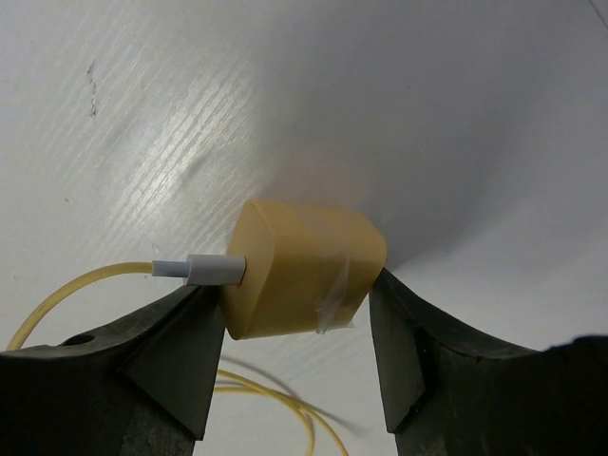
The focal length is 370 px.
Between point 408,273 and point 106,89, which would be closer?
point 106,89

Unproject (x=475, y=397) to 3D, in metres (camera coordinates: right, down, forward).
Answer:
(0.023, 0.024, 0.052)

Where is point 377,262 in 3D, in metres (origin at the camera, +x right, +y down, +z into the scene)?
(0.021, 0.012, 0.120)

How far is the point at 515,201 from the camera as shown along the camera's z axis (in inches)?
5.26

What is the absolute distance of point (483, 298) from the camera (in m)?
0.156

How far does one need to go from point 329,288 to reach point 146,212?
8.0 centimetres

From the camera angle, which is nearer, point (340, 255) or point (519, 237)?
point (340, 255)

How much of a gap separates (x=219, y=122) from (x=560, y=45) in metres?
0.107

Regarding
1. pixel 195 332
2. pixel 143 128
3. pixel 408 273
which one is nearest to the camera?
pixel 195 332

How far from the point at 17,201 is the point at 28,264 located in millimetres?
32

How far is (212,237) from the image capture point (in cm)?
14.9

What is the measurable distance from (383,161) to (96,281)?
0.440 feet

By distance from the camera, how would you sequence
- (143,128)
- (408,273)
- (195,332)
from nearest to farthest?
(195,332) → (143,128) → (408,273)

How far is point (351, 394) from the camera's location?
0.192 meters

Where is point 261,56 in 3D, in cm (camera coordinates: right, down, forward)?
(-1.5, -5.2, 11.5)

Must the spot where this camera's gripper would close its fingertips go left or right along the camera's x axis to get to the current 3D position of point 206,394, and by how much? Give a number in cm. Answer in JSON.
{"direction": "left", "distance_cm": 2.8}

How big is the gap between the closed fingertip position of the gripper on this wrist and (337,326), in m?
0.031

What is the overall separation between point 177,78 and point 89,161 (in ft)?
0.156

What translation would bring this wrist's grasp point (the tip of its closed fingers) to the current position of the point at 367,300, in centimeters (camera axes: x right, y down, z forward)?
(2.9, 1.3, 1.0)

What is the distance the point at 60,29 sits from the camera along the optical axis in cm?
11.4

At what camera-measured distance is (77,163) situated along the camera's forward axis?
0.448ft

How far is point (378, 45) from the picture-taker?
11.1cm

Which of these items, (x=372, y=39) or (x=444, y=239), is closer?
(x=372, y=39)

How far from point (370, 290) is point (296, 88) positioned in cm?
7.0

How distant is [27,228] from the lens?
0.152 m

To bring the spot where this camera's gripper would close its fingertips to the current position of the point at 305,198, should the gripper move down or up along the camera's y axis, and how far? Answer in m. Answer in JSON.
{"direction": "up", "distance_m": 0.029}

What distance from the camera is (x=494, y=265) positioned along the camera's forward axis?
148 millimetres
